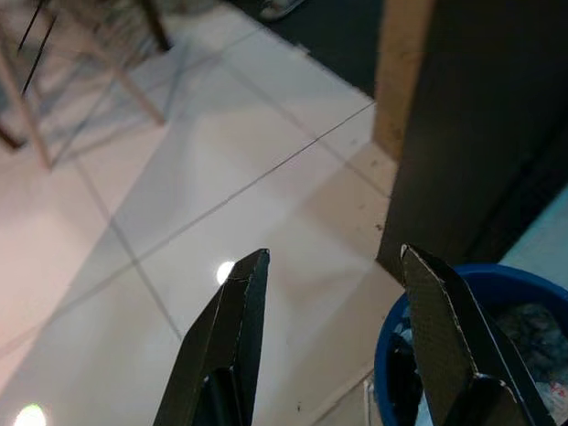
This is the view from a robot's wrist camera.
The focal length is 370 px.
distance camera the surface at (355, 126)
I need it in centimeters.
102.3 centimeters
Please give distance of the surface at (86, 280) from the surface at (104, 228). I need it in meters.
0.133 meters
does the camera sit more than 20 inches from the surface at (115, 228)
yep
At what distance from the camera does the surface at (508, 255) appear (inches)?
20.1 inches
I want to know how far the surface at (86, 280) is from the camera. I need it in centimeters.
87.3 centimeters
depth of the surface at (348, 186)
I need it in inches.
36.4 inches
